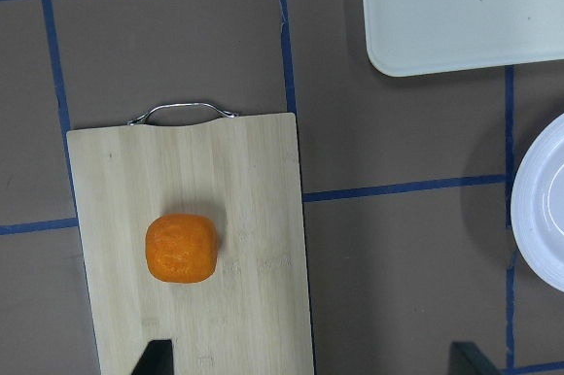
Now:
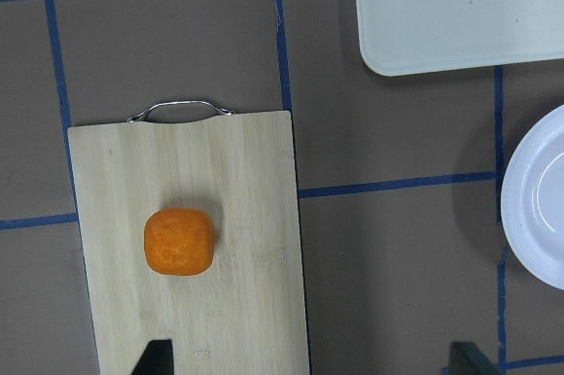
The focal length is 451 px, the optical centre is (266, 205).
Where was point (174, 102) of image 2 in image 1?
[176, 104]
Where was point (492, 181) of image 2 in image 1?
[502, 184]
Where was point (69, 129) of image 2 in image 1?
[68, 133]
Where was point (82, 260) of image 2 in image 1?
[82, 266]
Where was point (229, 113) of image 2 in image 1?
[231, 115]
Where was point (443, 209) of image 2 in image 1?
[452, 213]
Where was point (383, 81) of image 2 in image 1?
[390, 81]
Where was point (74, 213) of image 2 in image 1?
[74, 218]
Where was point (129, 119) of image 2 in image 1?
[130, 122]
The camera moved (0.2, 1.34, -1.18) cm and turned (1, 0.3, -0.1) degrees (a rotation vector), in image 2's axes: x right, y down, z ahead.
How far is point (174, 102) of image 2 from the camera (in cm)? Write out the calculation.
In image 1: (176, 104)
Lens distortion: small
With the camera's turn undone = (176, 104) rotated by (-1, -0.3, 0.1) degrees = (174, 112)
Disparity in y = 112 − 102 = 10 px
Pixels from centre = 112 − 205 = -93 px
Depth = (focal length × move down − pixels from centre × move ahead) ÷ disparity = (451 × 1.34 − (-93) × (-1.18)) ÷ 10 = (604.34 − 109.74) ÷ 10 = 494.6 ÷ 10 = 49.5 cm
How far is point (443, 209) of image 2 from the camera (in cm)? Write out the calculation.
In image 1: (452, 213)
Lens distortion: small
With the camera's turn undone = (452, 213) rotated by (-1, -0.3, 0.1) degrees = (449, 221)
Disparity in y = 221 − 209 = 12 px
Pixels from centre = 221 − 205 = 16 px
Depth = (focal length × move down − pixels from centre × move ahead) ÷ disparity = (451 × 1.34 − 16 × (-1.18)) ÷ 12 = (604.34 − (-18.88)) ÷ 12 = 623.22 ÷ 12 = 51.9 cm
